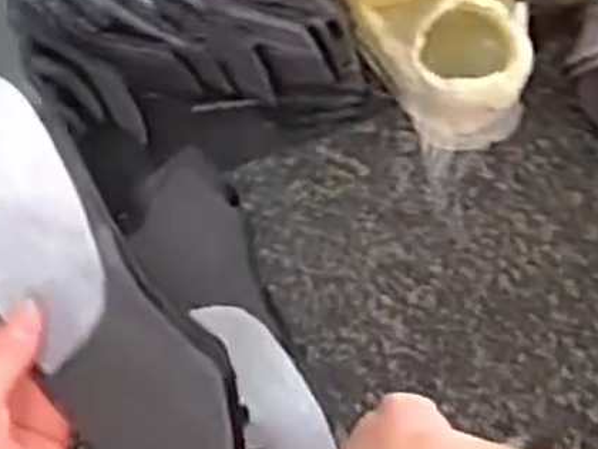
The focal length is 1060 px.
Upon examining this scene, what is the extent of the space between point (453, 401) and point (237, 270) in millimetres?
160

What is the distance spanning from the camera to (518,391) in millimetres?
690

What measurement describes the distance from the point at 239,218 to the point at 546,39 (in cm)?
23.9

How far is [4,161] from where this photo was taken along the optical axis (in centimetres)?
47.7

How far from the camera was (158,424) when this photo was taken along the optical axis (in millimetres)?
489

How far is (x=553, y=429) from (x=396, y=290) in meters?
0.129

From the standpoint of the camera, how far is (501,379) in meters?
0.692

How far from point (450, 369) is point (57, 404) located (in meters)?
0.290

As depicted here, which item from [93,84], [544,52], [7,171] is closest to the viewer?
[7,171]

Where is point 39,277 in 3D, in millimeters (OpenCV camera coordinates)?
(-119, 24, 482)

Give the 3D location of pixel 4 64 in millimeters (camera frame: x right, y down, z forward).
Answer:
(-144, -78, 510)

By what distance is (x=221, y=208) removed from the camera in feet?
2.293

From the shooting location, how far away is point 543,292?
0.703 metres

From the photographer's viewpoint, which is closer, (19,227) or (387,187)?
(19,227)

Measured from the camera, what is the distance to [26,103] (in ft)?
1.605

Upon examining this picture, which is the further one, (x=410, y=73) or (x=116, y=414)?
(x=410, y=73)

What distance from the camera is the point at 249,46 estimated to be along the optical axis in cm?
66.7

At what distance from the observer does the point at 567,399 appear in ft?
2.257

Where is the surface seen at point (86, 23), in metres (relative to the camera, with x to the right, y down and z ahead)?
(-0.132, -0.124, 0.645)

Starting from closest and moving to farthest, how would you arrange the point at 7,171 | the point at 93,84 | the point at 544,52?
1. the point at 7,171
2. the point at 93,84
3. the point at 544,52

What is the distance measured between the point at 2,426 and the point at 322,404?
27.6cm

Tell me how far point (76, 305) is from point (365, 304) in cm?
25.8

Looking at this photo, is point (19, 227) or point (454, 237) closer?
point (19, 227)
